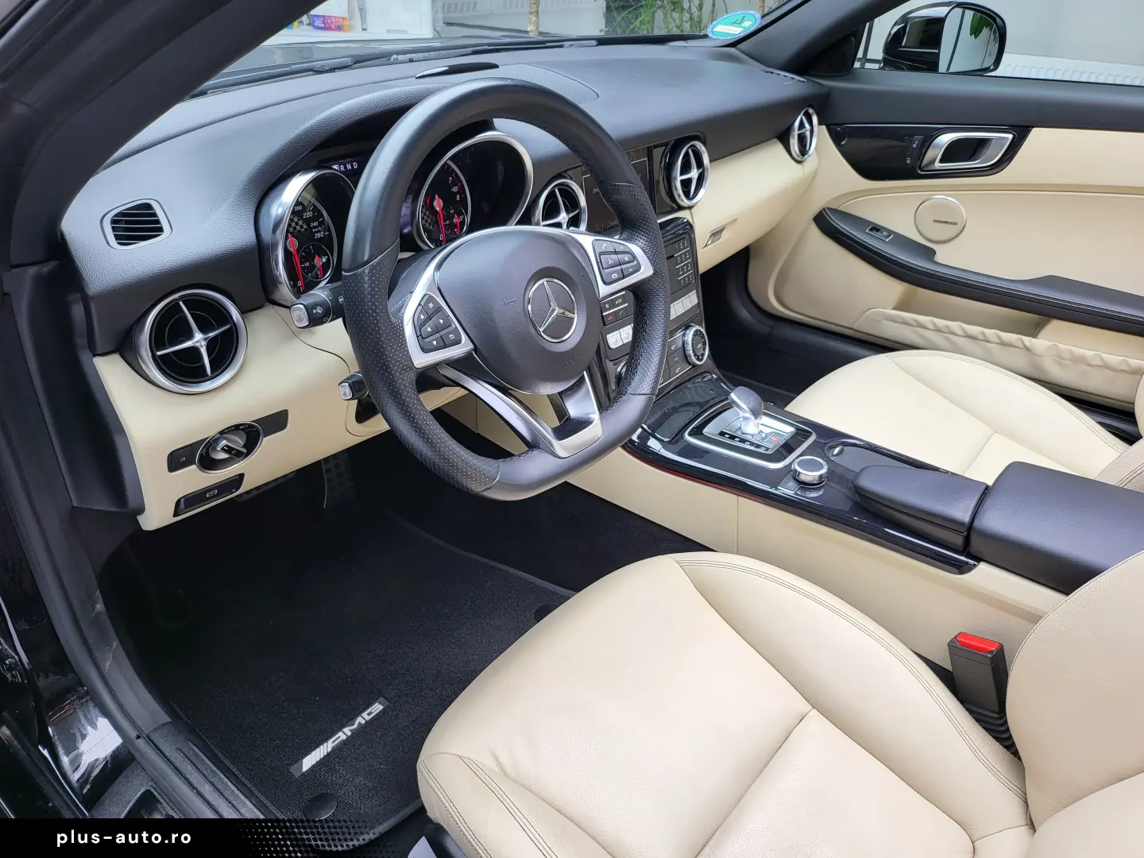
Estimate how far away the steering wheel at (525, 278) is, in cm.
73.9
